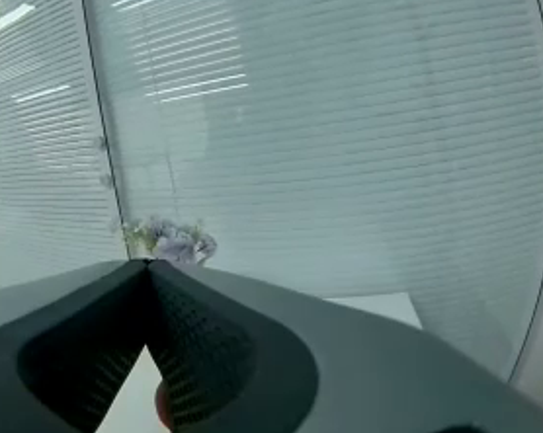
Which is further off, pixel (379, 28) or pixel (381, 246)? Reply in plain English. Pixel (381, 246) is more distant.
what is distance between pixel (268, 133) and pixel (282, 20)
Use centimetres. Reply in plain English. Just about 24.8 cm.
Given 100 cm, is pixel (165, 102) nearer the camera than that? yes
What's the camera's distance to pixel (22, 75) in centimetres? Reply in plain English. Maybe 61.9 cm.
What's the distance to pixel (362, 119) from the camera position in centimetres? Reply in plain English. The camera is 62.1 cm from pixel (362, 119).
